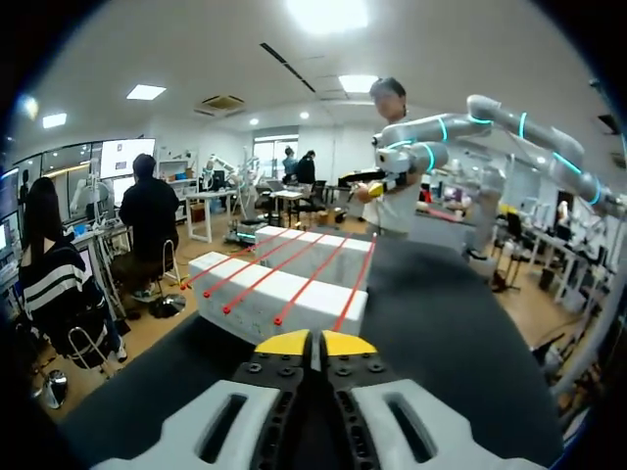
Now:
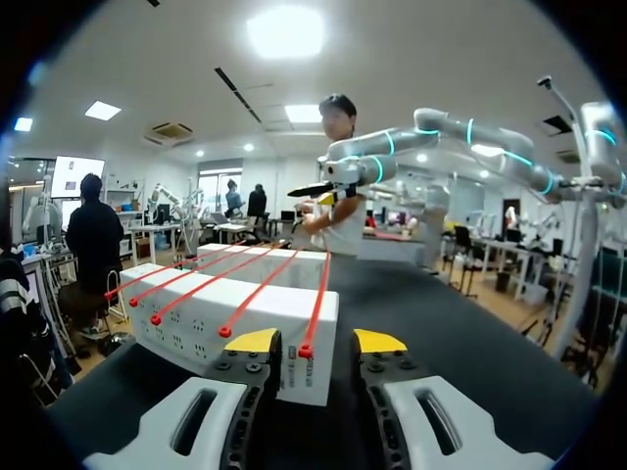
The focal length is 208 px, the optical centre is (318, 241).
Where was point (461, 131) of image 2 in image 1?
[514, 125]
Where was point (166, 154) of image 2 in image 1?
[218, 123]
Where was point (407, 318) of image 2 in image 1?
[434, 312]
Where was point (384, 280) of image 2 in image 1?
[425, 268]
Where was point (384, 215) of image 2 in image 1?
[441, 190]
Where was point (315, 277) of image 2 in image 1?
[359, 265]
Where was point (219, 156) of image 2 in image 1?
[274, 123]
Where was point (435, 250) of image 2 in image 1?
[486, 233]
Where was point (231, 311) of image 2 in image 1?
[283, 304]
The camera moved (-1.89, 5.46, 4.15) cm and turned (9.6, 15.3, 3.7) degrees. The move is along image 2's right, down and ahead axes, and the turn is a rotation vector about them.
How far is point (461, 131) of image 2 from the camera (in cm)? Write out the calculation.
Same point in image 1: (514, 125)
Lens distortion: too large to triangulate
Depth by eye ≈ 54.2 cm
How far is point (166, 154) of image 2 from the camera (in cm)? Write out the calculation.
Same point in image 1: (218, 123)
Lens distortion: too large to triangulate
Depth by eye ≈ 383.3 cm
